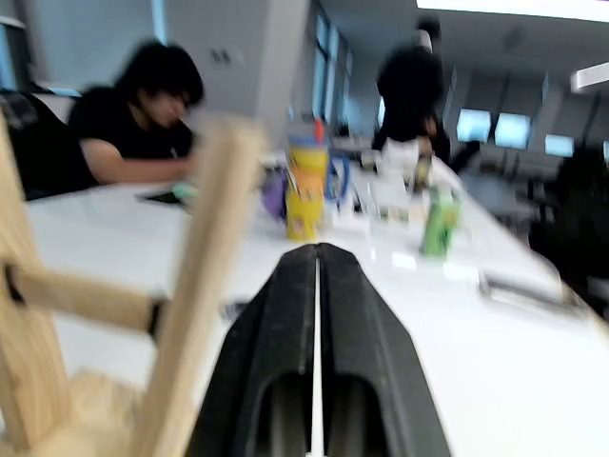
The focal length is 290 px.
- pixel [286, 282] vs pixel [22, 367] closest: pixel [286, 282]
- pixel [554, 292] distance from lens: 20.8 inches
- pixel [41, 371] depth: 7.6 inches
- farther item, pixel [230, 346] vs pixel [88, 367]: pixel [88, 367]
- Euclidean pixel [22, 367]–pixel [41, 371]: 0.6 inches
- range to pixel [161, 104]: 39.5 inches
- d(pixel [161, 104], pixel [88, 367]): 38.9 inches
